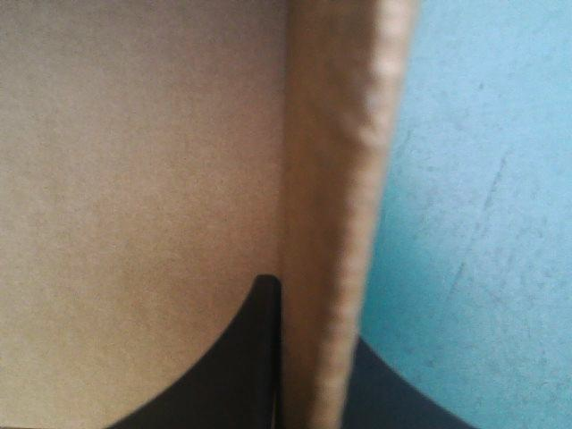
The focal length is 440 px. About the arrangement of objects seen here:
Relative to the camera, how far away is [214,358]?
79 millimetres

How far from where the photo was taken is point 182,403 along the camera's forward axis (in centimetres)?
6.5

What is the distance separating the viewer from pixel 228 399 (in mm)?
66

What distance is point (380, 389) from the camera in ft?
0.23

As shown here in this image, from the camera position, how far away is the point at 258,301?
0.334 ft

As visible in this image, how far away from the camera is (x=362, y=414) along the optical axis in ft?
0.20

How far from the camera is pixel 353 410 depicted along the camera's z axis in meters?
0.06
